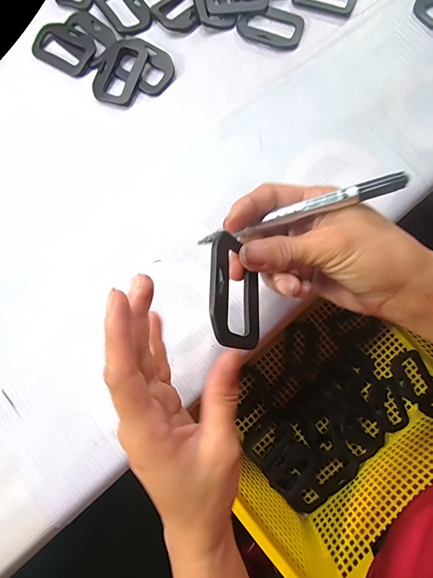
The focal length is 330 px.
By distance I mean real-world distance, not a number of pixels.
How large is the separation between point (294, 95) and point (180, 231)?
6.48 inches

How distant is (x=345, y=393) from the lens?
16.21 inches

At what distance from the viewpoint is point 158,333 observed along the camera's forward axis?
8.71 inches

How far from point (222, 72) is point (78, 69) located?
0.440 ft

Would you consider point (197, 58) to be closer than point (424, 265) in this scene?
No

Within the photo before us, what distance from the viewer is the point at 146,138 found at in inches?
11.79

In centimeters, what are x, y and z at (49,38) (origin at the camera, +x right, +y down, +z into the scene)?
(-15.9, -23.7, 31.1)

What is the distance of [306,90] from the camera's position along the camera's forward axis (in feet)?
0.989

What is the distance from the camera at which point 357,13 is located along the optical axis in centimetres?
31.6

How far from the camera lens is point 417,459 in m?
0.349

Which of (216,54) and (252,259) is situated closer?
(252,259)

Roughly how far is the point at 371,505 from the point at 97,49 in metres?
0.535

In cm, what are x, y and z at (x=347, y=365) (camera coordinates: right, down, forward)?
(16.7, 9.7, 41.7)

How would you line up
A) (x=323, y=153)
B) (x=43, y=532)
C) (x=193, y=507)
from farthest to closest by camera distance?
(x=323, y=153) > (x=43, y=532) > (x=193, y=507)

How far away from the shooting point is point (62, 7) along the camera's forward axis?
1.043 ft

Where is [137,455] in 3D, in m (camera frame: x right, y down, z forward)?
(-0.040, 0.084, 0.164)

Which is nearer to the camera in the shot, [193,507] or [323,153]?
[193,507]

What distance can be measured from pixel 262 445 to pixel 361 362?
0.162 meters

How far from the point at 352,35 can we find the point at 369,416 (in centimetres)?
41.5

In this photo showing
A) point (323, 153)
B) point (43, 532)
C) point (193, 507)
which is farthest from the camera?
point (323, 153)

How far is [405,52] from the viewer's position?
0.308m

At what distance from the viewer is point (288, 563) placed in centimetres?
30.0

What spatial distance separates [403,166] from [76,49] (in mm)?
320
